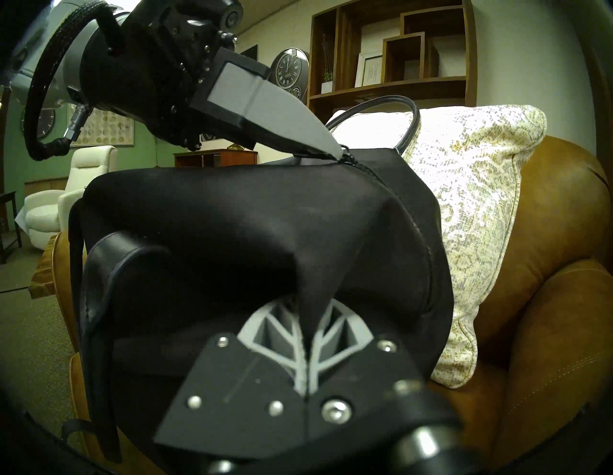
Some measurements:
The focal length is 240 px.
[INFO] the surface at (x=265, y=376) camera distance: 6.2 cm
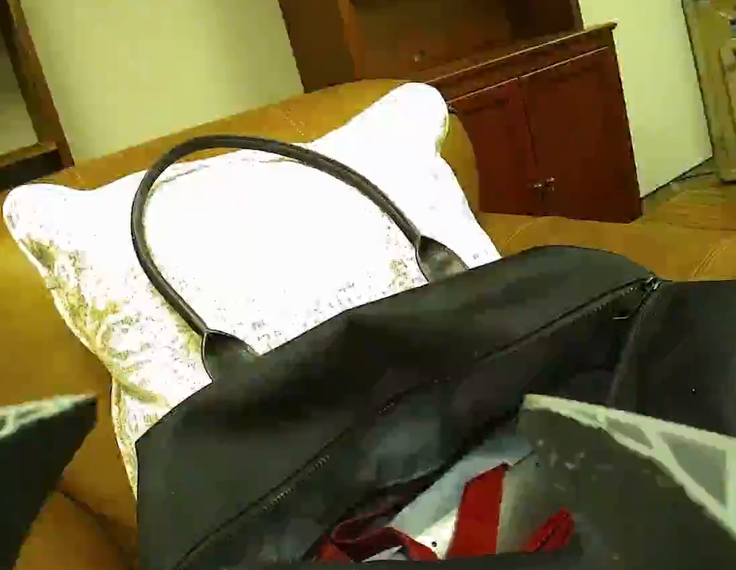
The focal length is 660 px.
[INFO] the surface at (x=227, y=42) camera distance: 177.1 cm
